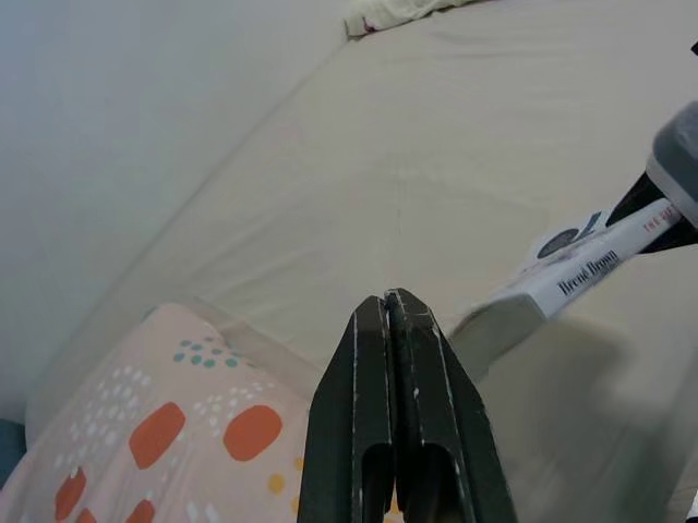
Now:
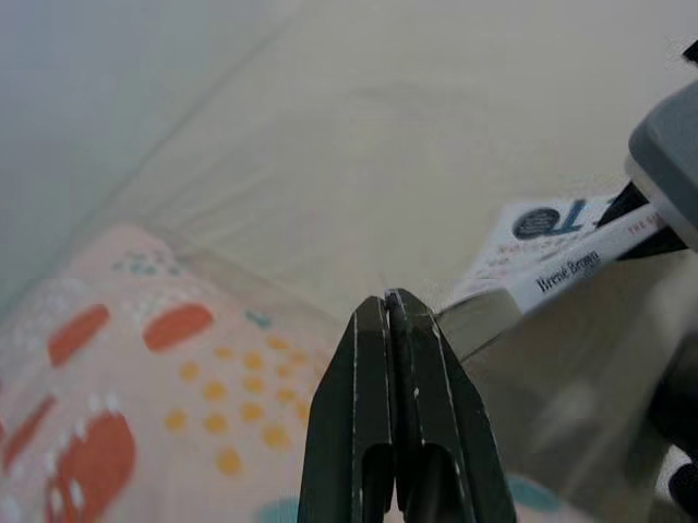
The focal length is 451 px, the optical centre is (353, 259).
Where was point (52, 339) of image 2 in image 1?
[132, 438]
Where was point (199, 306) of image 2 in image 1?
[267, 408]
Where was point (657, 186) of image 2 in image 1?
moved
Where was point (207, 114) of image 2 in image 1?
[230, 180]
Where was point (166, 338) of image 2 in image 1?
[247, 446]
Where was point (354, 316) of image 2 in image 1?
on the gripper
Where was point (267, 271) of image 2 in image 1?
[312, 355]
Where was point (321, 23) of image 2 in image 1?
[334, 92]
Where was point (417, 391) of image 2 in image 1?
on the gripper
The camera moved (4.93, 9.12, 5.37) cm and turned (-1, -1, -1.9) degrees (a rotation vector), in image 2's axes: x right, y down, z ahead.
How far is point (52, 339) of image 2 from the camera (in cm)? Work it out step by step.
Same point in image 1: (132, 438)
Lens distortion: small
Without the rotation = (132, 438) rotated by (1, 1, 1.9) degrees = (138, 420)
Shift in x = 138 − 52 = 86 px
Pixels from centre = 138 − 353 = -215 px
Depth = (focal length × move right − pixels from centre × move ahead) ÷ shift = (451 × 4.93 − (-215) × 5.37) ÷ 86 = (2223.43 − (-1154.55)) ÷ 86 = 3377.98 ÷ 86 = 39.3 cm
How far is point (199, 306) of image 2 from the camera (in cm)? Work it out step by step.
Same point in image 1: (267, 408)
Lens distortion: small
Without the rotation = (267, 408) rotated by (1, 1, 1.9) degrees = (271, 396)
Shift in y = 396 − 306 = 90 px
Pixels from centre = 396 − 259 = 137 px
Depth = (focal length × move down − pixels from centre × move ahead) ÷ shift = (451 × 9.12 − 137 × 5.37) ÷ 90 = (4113.12 − 735.69) ÷ 90 = 3377.43 ÷ 90 = 37.5 cm
